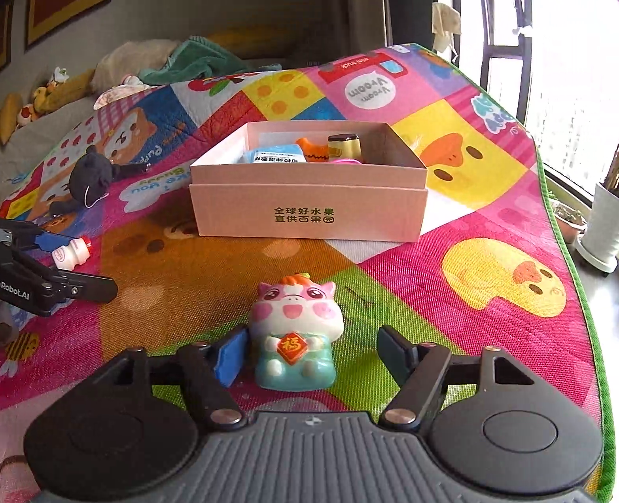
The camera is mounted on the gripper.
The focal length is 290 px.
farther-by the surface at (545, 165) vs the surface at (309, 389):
1.537 m
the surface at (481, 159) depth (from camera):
0.397 m
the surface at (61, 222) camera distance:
0.309 m
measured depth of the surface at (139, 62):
0.804 m
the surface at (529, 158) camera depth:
0.378 m
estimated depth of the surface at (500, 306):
0.184 m
